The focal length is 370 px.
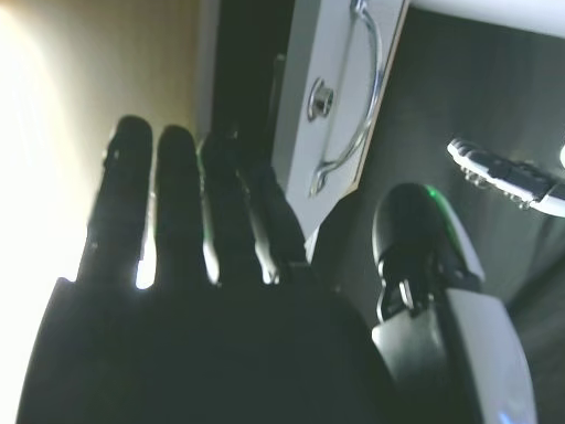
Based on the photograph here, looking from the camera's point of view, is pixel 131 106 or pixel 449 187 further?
pixel 449 187

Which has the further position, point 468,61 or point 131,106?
point 468,61

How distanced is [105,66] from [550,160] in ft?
3.108

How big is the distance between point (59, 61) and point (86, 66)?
26 millimetres

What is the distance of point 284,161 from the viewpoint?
19.5 cm

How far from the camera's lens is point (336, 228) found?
1193mm

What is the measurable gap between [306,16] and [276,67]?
2.5 cm

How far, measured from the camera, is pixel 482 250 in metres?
0.963

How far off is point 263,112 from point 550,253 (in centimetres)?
97.7

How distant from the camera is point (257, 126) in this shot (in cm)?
19.4

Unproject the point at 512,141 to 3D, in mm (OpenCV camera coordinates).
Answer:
(555, -170, 866)

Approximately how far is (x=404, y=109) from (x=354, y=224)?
36.6 cm

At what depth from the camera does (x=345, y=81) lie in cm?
23.8

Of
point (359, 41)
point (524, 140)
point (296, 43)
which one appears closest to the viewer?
point (296, 43)

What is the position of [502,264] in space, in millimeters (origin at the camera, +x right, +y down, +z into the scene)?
(593, 140, 942)

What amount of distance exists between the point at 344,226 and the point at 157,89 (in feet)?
3.295

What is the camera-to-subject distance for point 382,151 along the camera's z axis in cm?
105.5

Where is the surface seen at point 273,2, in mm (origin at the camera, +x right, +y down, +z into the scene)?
(-4, -92, 170)

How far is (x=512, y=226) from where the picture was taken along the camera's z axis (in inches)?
35.78

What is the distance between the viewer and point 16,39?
0.862ft

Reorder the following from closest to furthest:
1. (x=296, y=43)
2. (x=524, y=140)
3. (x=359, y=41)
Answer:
(x=296, y=43)
(x=359, y=41)
(x=524, y=140)

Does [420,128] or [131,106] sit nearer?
[131,106]

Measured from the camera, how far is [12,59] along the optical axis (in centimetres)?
27.2
